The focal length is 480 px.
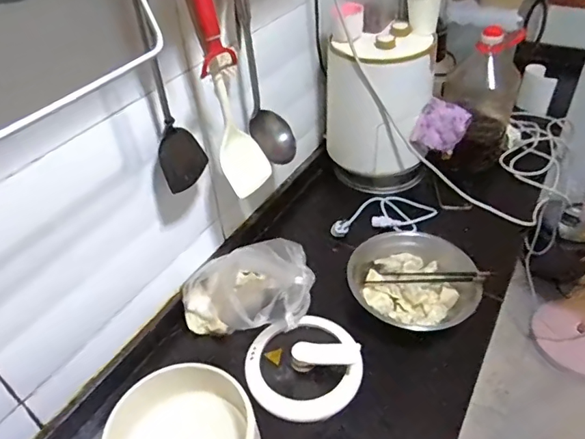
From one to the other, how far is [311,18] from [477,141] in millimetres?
551

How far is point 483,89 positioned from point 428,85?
193 mm

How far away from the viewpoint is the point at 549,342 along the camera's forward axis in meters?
1.891

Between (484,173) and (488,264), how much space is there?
0.286m

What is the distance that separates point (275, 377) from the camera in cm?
81.3

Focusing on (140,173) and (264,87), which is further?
(264,87)

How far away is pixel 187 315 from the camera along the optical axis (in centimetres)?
88.6

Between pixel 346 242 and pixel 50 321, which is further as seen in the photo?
pixel 346 242

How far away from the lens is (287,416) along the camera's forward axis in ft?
2.463

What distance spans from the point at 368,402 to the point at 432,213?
529 millimetres

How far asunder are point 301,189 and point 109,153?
2.265ft

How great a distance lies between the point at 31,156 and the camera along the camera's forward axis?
1.920ft

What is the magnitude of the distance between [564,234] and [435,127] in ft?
4.364

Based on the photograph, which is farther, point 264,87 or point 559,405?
point 559,405

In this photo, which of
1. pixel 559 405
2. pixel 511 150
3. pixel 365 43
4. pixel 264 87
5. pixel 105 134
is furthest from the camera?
pixel 559 405

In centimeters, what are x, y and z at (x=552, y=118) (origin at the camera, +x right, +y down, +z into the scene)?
(82.3, -31.9, 151.0)

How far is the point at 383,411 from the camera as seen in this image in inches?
29.58

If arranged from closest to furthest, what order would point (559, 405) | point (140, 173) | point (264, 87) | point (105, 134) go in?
point (105, 134) → point (140, 173) → point (264, 87) → point (559, 405)

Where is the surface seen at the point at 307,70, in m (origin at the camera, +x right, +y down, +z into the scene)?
(0.035, -0.352, 1.131)

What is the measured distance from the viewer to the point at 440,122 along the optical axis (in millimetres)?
1084

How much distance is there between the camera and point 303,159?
125.1 centimetres

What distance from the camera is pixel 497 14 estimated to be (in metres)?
1.425

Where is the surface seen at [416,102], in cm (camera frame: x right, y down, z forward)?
(27.7, -26.0, 106.6)
